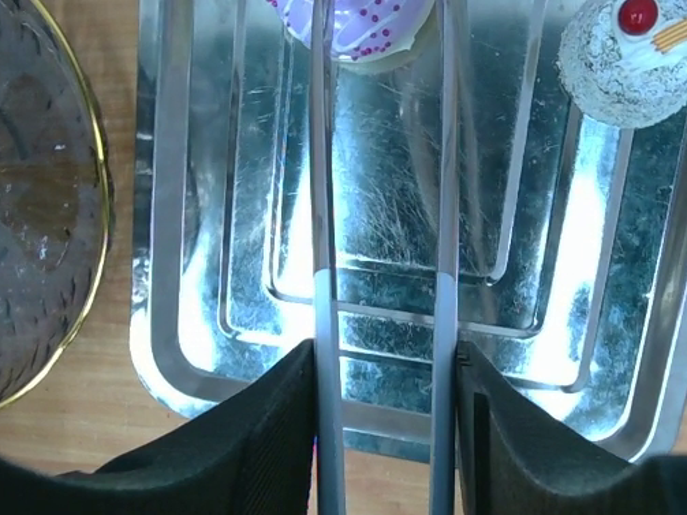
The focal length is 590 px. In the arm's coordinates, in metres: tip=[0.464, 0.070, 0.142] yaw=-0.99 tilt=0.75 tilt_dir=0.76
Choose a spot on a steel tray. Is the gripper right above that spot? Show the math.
Steel tray: at (660, 295)
Where the gripper would land: (444, 285)
Gap right in the image ≈ 0.093 m
Gap up in the image ≈ -0.002 m
Image right, in the arm's axes = (cos(yaw), sin(yaw)) = (cos(-0.99), sin(-0.99)) = (0.549, -0.836)
Image up, in the arm's axes = (-sin(yaw), cos(yaw)) = (0.836, 0.549)
Move = gap right × image right + gap up × image up = 0.093 × (0.549, -0.836) + (-0.002) × (0.836, 0.549) = (0.049, -0.079) m
New position = tip + move = (0.464, 0.070) + (0.049, -0.079) = (0.513, -0.009) m
Distance to move = √(0.049² + (-0.079)²) = 0.093 m
Lined up (within 0.02 m)? 0.093 ≥ 0.02, so no
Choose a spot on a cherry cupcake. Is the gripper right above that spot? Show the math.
Cherry cupcake: at (630, 36)
Where the gripper would land: (444, 285)
Gap right in the image ≈ 0.069 m
Gap up in the image ≈ 0.097 m
Image right, in the arm's axes = (cos(yaw), sin(yaw)) = (cos(-0.99), sin(-0.99)) = (0.549, -0.836)
Image up, in the arm's axes = (-sin(yaw), cos(yaw)) = (0.836, 0.549)
Move = gap right × image right + gap up × image up = 0.069 × (0.549, -0.836) + 0.097 × (0.836, 0.549) = (0.119, -0.004) m
New position = tip + move = (0.464, 0.070) + (0.119, -0.004) = (0.583, 0.066) m
Distance to move = √(0.119² + (-0.004)²) = 0.119 m
Lined up (within 0.02 m)? 0.119 ≥ 0.02, so no
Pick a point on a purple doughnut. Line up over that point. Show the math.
Purple doughnut: at (380, 2)
Where the gripper would land: (444, 285)
Gap right in the image ≈ -0.024 m
Gap up in the image ≈ 0.116 m
Image right, in the arm's axes = (cos(yaw), sin(yaw)) = (cos(-0.99), sin(-0.99)) = (0.549, -0.836)
Image up, in the arm's axes = (-sin(yaw), cos(yaw)) = (0.836, 0.549)
Move = gap right × image right + gap up × image up = -0.024 × (0.549, -0.836) + 0.116 × (0.836, 0.549) = (0.084, 0.084) m
New position = tip + move = (0.464, 0.070) + (0.084, 0.084) = (0.548, 0.154) m
Distance to move = √(0.084² + 0.084²) = 0.119 m
Lined up before moving (within 0.02 m)? 0.119 ≥ 0.02, so no
